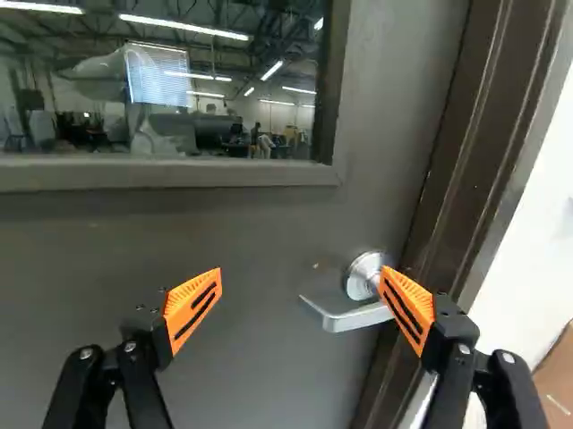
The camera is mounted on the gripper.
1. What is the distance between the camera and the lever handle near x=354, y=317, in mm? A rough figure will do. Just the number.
248
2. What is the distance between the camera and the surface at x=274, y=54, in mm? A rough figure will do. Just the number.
192
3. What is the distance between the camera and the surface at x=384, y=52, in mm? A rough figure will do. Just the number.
219
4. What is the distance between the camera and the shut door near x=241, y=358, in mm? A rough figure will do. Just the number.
299
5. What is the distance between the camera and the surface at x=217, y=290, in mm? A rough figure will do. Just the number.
177
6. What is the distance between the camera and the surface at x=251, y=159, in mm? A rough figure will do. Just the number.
214
